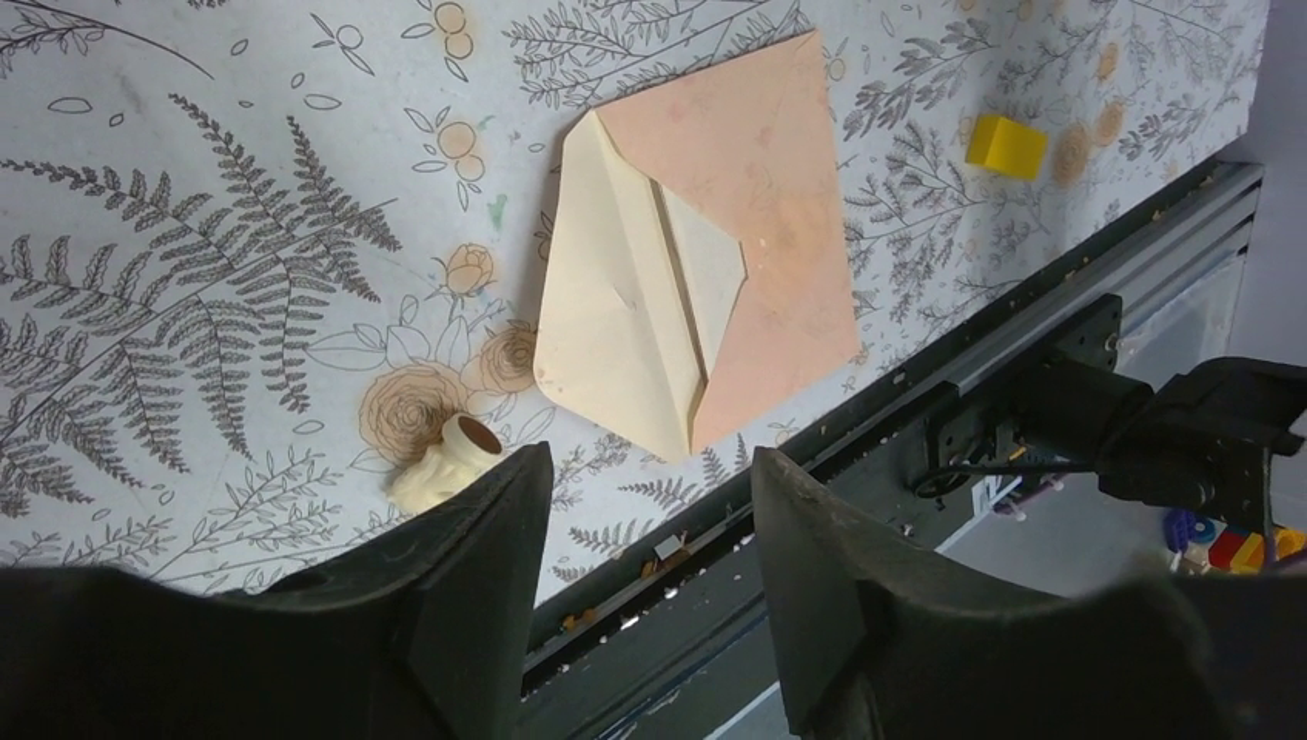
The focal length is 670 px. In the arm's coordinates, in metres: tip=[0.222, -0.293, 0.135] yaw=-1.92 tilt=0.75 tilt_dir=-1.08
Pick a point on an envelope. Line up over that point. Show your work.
Envelope: pixel (695, 307)
Spot straight below the gripper: (477, 334)
Offset right in the image ≈ 0.096 m
Offset up in the image ≈ 0.000 m
Image right, in the arm's axes = (cos(yaw), sin(yaw)) = (cos(-1.92), sin(-1.92)) = (-0.342, -0.940)
Image up, in the arm's axes = (-sin(yaw), cos(yaw)) = (0.940, -0.342)
Move = offset right × image right + offset up × image up = 0.096 × (-0.342, -0.940) + 0.000 × (0.940, -0.342) = (-0.033, -0.090) m
Goal = tip + move = (0.222, -0.293) + (-0.033, -0.090) = (0.189, -0.383) m
Distance to move = √((-0.033)² + (-0.090)²) = 0.096 m
Lined up already (within 0.02 m)? 0.096 ≥ 0.02, so no
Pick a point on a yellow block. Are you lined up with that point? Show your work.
Yellow block: pixel (1010, 145)
Spot straight below the gripper: (477, 334)
Offset right in the image ≈ 0.290 m
Offset up in the image ≈ 0.068 m
Image right, in the arm's axes = (cos(yaw), sin(yaw)) = (cos(-1.92), sin(-1.92)) = (-0.342, -0.940)
Image up, in the arm's axes = (-sin(yaw), cos(yaw)) = (0.940, -0.342)
Move = offset right × image right + offset up × image up = 0.290 × (-0.342, -0.940) + 0.068 × (0.940, -0.342) = (-0.035, -0.296) m
Goal = tip + move = (0.222, -0.293) + (-0.035, -0.296) = (0.187, -0.589) m
Distance to move = √((-0.035)² + (-0.296)²) = 0.298 m
Lined up (within 0.02 m)? 0.298 ≥ 0.02, so no
